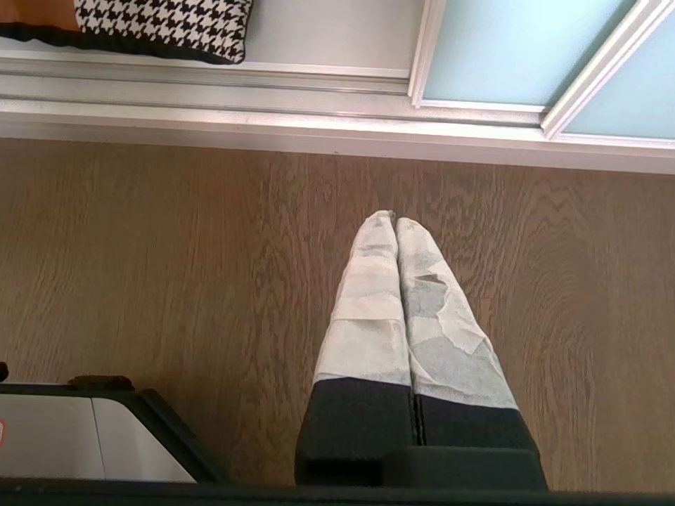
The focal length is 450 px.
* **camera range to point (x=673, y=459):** 62.0 cm
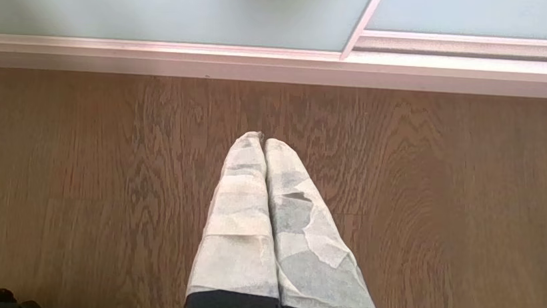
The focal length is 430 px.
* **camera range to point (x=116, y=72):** 70.6 cm
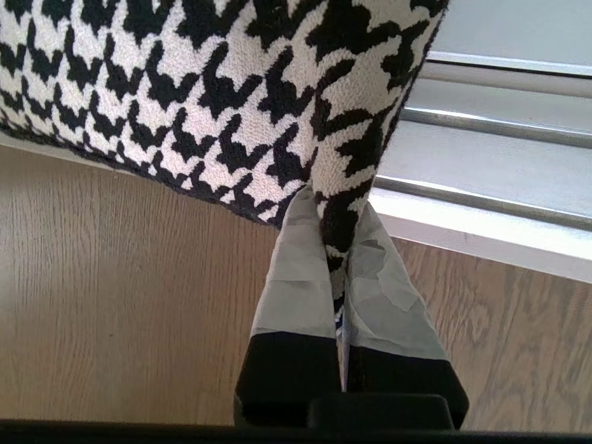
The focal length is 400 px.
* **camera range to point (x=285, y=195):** 13.7 cm
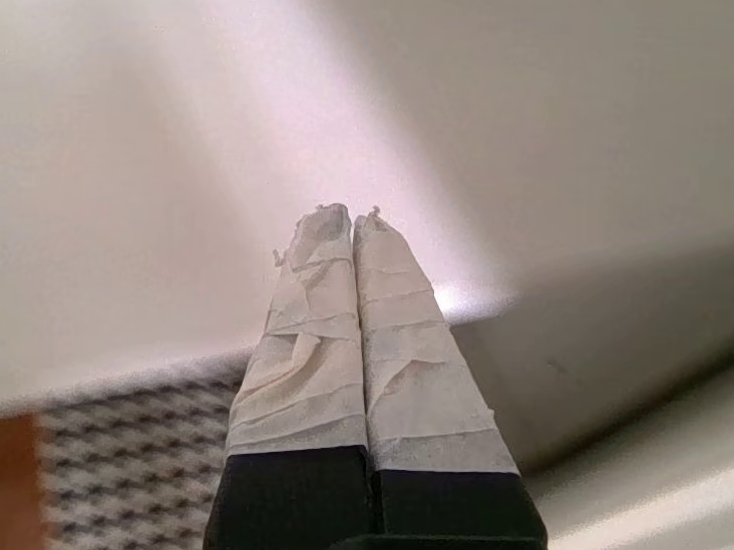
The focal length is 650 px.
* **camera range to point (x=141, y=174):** 22.1 cm
